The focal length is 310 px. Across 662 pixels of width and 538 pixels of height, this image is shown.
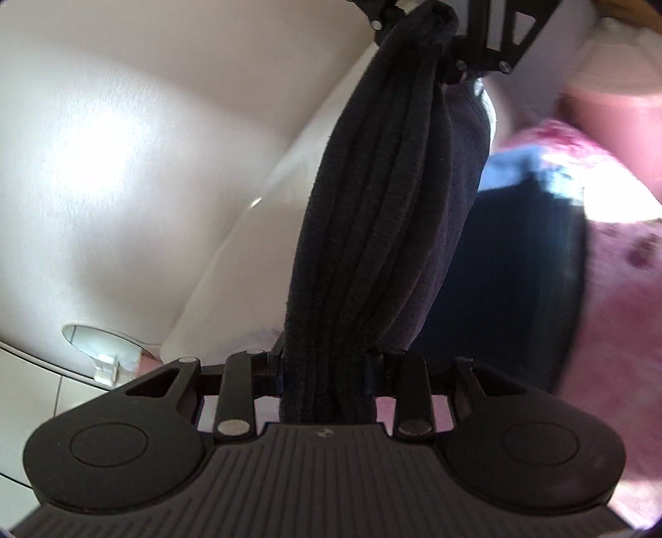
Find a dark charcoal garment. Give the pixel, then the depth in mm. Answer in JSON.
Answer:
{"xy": [372, 207], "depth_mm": 102}

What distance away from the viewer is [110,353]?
137.4 centimetres

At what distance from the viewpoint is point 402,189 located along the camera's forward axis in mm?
101

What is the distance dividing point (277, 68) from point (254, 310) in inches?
24.32

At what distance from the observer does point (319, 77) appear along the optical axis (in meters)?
0.588

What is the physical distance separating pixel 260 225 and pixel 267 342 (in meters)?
0.341

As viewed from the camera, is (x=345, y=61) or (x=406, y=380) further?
(x=345, y=61)

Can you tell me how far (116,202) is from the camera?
2.434ft

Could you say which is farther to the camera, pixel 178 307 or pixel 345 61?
pixel 178 307

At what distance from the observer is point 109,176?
680mm

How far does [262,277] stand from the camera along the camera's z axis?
753 mm

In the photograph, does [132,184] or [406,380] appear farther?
[132,184]

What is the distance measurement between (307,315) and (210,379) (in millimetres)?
40

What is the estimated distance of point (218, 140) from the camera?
68.1 cm

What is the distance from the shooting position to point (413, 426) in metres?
0.063

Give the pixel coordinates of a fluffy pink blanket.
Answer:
(620, 298)

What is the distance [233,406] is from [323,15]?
0.705 meters

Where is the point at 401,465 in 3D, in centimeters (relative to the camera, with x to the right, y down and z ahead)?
(1.4, 3.8, 5.0)

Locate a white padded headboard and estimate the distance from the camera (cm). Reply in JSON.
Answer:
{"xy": [124, 165], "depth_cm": 66.8}

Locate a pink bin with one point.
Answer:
(600,115)

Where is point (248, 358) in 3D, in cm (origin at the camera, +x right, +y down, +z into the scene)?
(-2.7, 3.0, 10.1)
